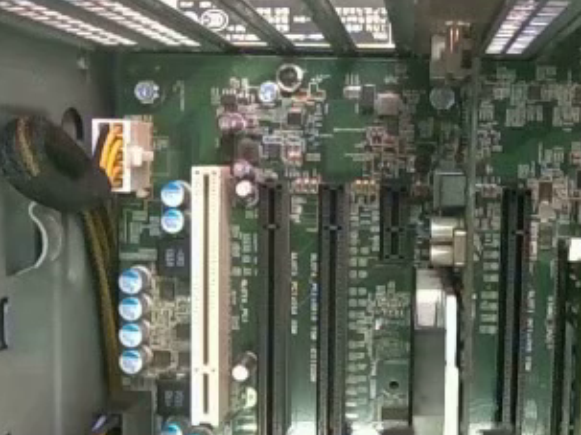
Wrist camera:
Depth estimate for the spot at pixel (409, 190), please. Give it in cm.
25.2 cm

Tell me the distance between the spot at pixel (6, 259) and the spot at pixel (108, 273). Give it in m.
0.051 m

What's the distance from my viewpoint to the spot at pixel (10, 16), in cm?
20.0 cm

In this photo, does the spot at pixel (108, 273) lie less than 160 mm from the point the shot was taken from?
no

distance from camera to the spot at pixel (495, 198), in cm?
24.7 cm

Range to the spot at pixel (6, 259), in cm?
21.9 cm

